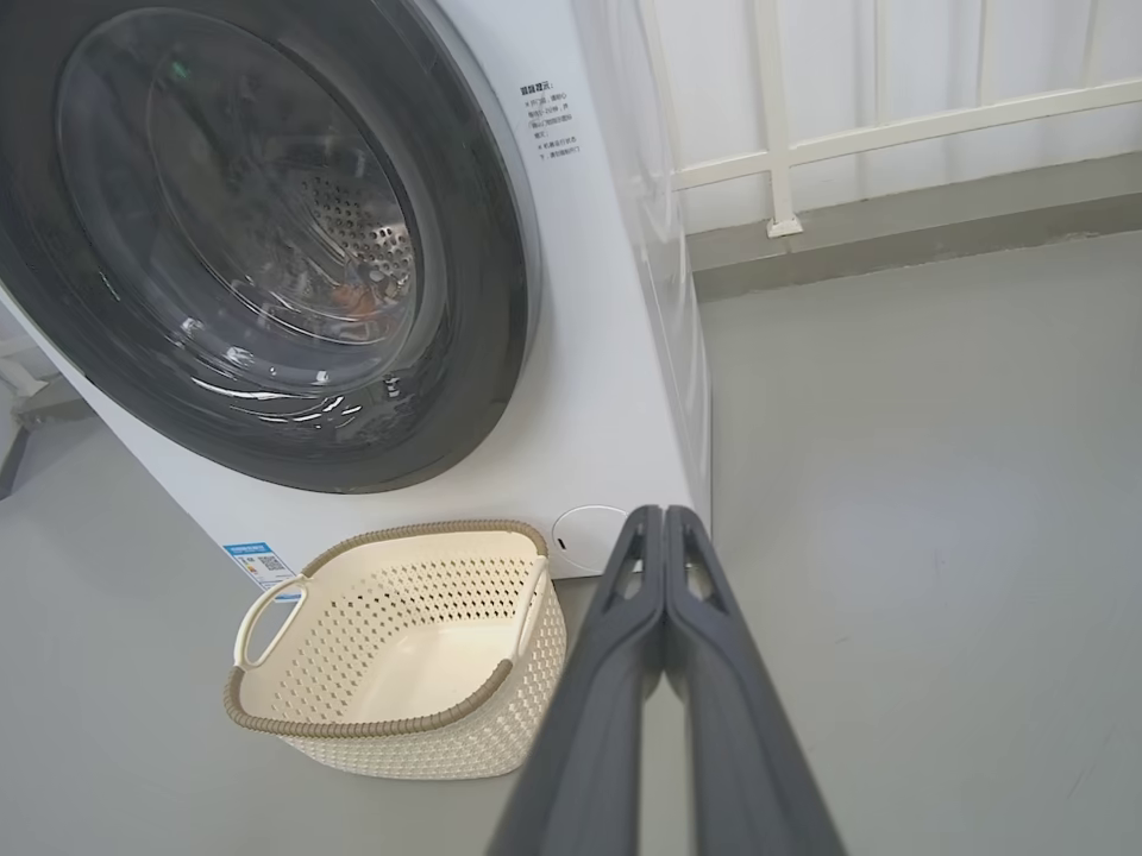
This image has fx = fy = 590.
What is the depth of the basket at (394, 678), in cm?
57.8
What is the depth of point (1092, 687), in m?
0.46
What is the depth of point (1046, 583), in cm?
54.4
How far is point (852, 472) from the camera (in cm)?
72.9
